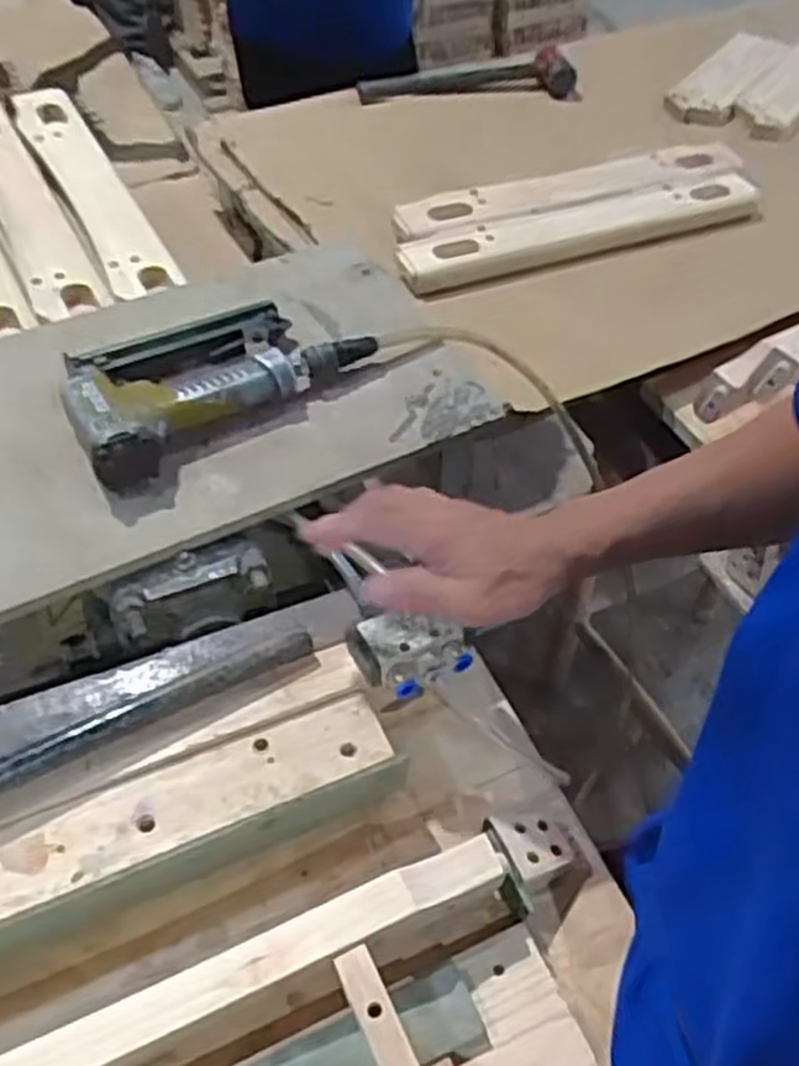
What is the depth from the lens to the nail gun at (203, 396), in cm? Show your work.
Edges: (94, 475), (374, 335)
Real size parallel to the image plane ≈ 24.4 cm
Size in pixels = √((374 − 94)² + (475 − 335)²) = 313 px
Focal length ≈ 890 px
Distance from the camera = focal length × real size / size in pixels = 890 × 24.4 / 313 = 69.4 cm
